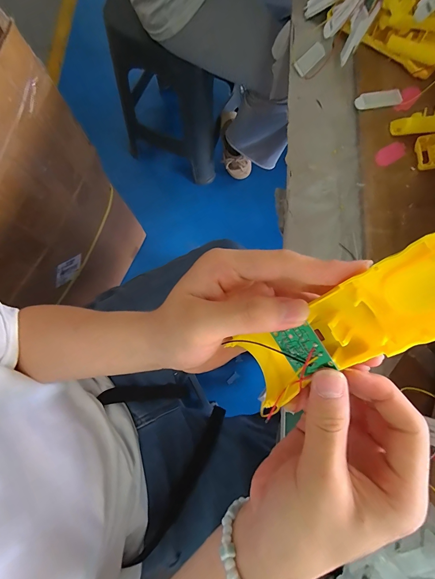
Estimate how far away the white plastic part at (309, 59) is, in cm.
41.1
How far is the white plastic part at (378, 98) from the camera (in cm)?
38.3
